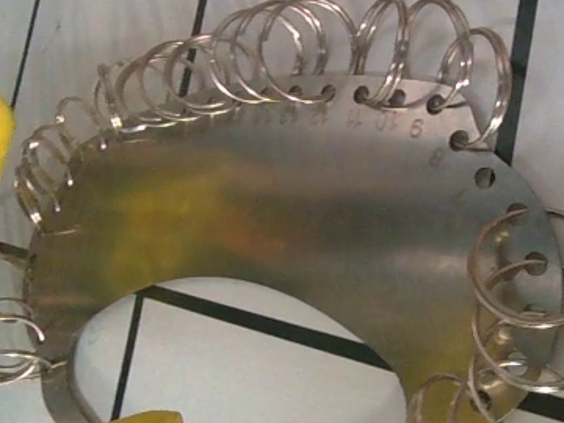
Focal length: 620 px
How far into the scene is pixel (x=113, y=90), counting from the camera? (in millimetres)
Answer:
204
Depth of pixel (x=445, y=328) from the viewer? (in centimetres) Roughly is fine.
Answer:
11
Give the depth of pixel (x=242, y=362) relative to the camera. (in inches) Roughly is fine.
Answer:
6
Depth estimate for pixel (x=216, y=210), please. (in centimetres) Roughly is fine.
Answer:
16
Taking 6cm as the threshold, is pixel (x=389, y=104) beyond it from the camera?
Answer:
Yes
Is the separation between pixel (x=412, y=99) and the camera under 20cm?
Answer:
Yes
